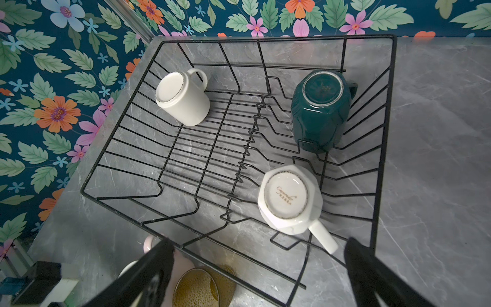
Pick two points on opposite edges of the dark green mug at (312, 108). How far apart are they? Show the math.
Real size ~ 7.0 cm
Edge pixels: (291, 101), (346, 119)
Size in the image = sqrt((346 - 291)**2 + (119 - 101)**2) = 58 px
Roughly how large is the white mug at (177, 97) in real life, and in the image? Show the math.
Real size ~ 10.5 cm
Edge pixels: (155, 100), (206, 95)
Size in the image = sqrt((206 - 155)**2 + (100 - 95)**2) = 51 px
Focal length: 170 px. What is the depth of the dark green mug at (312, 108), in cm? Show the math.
Depth = focal length * real size / size in the image = 170 * 7.0 / 58 = 20.5 cm
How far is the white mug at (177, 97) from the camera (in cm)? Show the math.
Depth = focal length * real size / size in the image = 170 * 10.5 / 51 = 35.0 cm
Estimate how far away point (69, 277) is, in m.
0.23
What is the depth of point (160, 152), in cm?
44.3
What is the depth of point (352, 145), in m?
0.31
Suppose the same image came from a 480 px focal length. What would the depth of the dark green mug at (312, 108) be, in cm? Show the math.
Depth = focal length * real size / size in the image = 480 * 7.0 / 58 = 57.9 cm
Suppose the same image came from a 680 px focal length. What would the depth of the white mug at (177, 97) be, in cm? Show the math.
Depth = focal length * real size / size in the image = 680 * 10.5 / 51 = 140.0 cm
